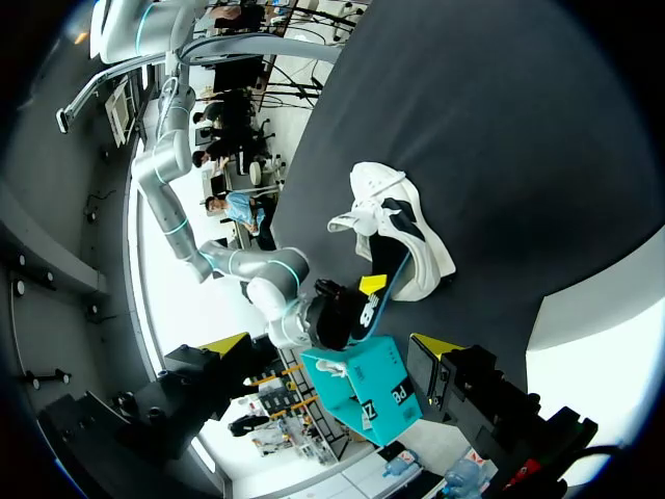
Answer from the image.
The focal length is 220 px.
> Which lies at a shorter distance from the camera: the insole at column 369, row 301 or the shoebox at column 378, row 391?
insole
